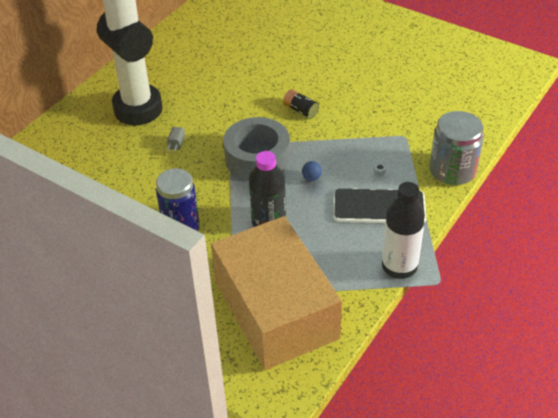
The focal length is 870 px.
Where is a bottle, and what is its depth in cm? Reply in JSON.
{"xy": [267, 190], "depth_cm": 134.8}
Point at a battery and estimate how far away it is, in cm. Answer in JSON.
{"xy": [301, 104], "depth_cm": 160.0}
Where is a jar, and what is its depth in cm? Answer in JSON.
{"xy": [456, 148], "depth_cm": 142.1}
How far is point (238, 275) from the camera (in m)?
1.240
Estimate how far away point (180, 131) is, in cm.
156.1
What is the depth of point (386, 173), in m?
1.508
